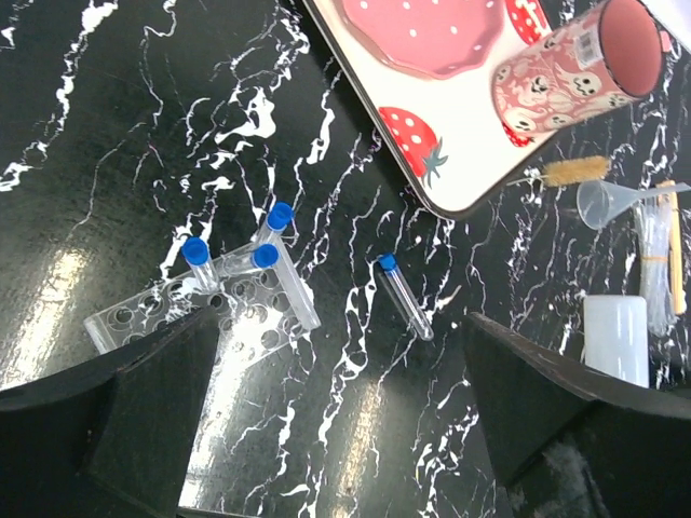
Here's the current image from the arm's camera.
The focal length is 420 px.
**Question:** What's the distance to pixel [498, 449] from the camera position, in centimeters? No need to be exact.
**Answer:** 12

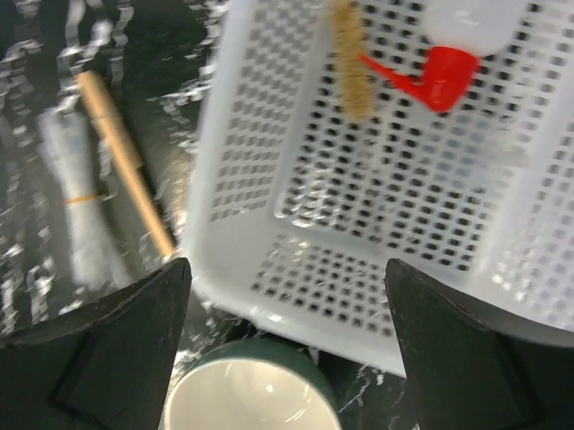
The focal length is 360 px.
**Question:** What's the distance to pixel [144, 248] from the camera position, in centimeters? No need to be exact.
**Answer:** 36

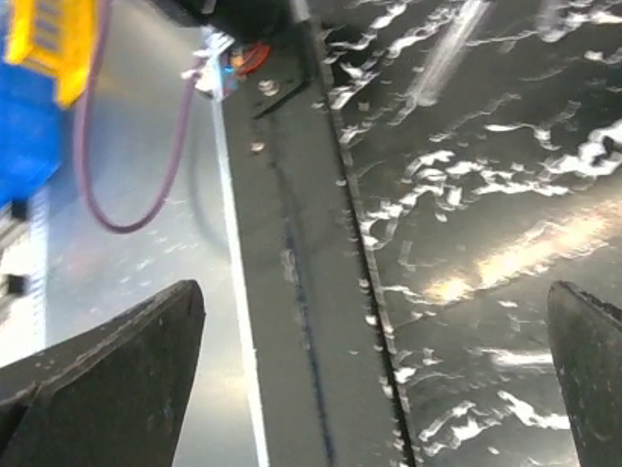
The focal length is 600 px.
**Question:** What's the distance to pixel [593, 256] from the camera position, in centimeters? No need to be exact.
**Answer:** 33

